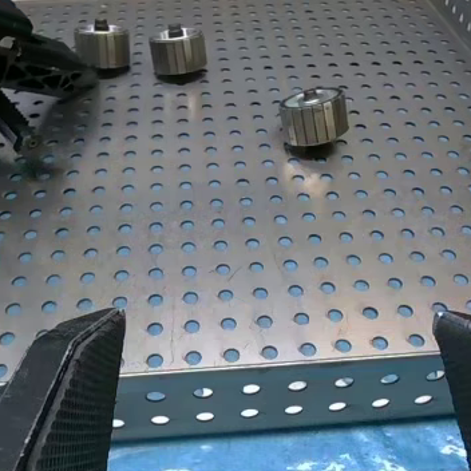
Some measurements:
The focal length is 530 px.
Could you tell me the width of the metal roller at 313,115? 3 cm
